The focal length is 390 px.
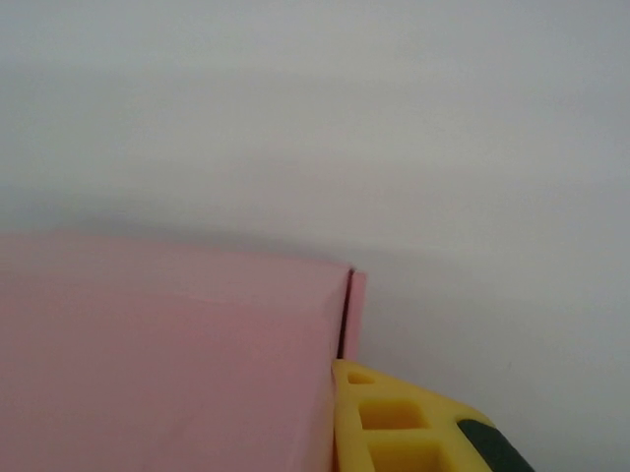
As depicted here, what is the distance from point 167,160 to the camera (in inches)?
9.62

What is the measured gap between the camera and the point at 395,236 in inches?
8.03

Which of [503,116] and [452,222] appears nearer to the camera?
[452,222]

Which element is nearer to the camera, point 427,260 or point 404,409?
point 404,409

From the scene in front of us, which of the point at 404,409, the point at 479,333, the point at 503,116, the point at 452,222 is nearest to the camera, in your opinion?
the point at 404,409

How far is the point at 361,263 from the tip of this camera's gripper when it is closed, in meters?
0.107

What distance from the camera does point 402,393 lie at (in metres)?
0.074

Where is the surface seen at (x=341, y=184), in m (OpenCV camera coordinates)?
(0.014, -0.030, 0.225)

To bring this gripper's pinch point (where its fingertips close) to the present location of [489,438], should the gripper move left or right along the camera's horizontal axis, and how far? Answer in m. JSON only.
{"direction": "right", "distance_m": 0.026}

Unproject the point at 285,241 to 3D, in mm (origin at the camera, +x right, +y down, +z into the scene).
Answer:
(-17, 3, 206)

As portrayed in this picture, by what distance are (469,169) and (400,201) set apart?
0.048 m

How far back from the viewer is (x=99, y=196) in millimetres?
232

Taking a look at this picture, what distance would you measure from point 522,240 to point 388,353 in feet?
0.307

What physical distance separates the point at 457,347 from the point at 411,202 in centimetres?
8.3

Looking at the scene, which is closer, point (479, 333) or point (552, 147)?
point (479, 333)

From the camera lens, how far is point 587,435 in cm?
14.9

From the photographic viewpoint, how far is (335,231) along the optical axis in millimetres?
208

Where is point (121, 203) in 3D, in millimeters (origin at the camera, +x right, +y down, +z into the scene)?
(-117, -19, 228)

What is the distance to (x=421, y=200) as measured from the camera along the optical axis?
0.707ft

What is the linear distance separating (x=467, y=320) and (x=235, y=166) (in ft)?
0.516

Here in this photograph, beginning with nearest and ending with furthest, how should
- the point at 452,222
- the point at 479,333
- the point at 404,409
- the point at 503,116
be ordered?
the point at 404,409 < the point at 479,333 < the point at 452,222 < the point at 503,116

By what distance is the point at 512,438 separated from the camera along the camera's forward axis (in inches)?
5.91

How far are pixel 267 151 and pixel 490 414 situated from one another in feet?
0.605

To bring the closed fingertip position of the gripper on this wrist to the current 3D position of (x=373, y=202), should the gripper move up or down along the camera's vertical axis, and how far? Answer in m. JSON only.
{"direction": "up", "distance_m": 0.054}

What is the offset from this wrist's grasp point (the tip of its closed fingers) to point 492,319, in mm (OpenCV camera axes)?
(80, 3, 83)

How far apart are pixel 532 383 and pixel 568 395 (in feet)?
0.047

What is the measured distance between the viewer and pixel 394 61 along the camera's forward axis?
28.1cm
